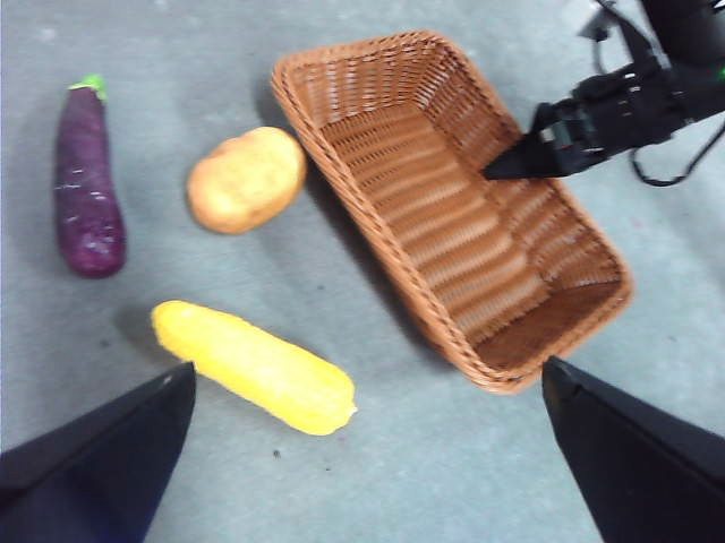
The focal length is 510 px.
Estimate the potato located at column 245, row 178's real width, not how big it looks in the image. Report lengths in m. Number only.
0.062

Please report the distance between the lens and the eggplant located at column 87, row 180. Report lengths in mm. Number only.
325

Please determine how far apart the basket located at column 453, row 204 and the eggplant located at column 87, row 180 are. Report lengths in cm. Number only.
29.4

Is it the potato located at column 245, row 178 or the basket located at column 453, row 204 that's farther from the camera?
basket

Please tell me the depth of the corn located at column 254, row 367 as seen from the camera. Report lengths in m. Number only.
0.307

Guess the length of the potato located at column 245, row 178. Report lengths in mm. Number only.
94

